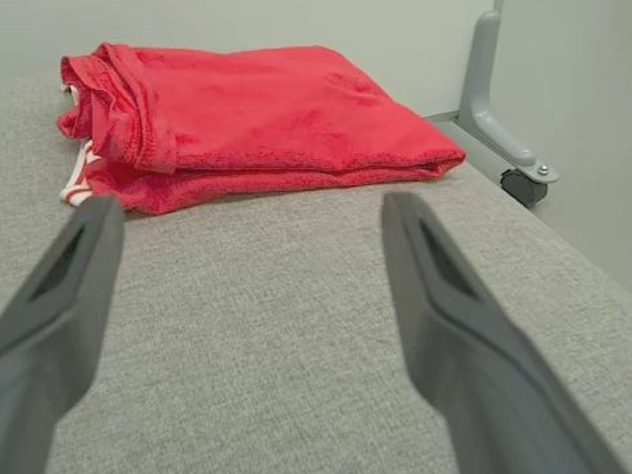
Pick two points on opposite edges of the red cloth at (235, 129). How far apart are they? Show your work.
Actual size ≈ 21.9 cm
Opposite edges: (60, 127), (440, 132)
Size in the image = sqrt((440 - 60)^2 + (132 - 127)^2) = 380 px
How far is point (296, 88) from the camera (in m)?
0.386
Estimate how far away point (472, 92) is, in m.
1.011
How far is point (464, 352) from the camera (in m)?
0.081
